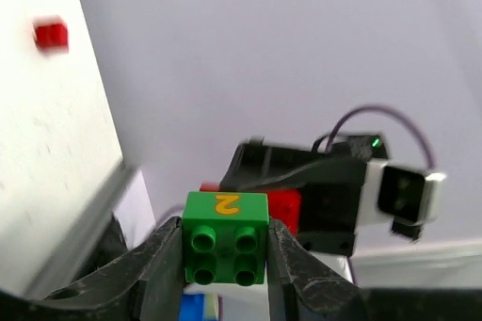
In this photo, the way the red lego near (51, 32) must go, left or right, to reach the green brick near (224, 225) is right.
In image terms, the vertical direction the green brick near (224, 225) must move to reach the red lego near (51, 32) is up.
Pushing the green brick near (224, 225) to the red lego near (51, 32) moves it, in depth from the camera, farther
